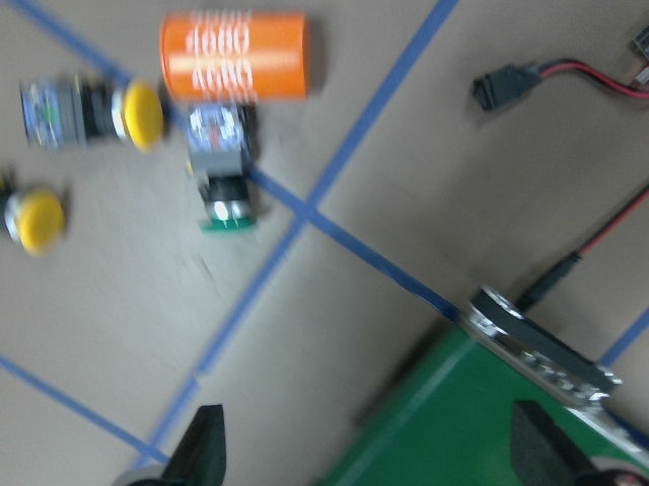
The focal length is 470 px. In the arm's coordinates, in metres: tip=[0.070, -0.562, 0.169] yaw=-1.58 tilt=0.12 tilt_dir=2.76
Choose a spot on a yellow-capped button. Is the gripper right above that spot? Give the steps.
Yellow-capped button: at (143, 108)
Where the gripper would land: (357, 269)
Offset right in the image ≈ -0.130 m
Offset up in the image ≈ 0.112 m
Image right, in the arm's axes = (cos(yaw), sin(yaw)) = (cos(-1.58), sin(-1.58)) = (-0.009, -1.000)
Image up, in the arm's axes = (-sin(yaw), cos(yaw)) = (1.000, -0.009)
Move = offset right × image right + offset up × image up = -0.130 × (-0.009, -1.000) + 0.112 × (1.000, -0.009) = (0.113, 0.129) m
Target = tip + move = (0.070, -0.562) + (0.113, 0.129) = (0.183, -0.433) m
Distance to move = √(0.113² + 0.129²) = 0.171 m
Lined up (within 0.02 m)? 0.171 ≥ 0.02, so no
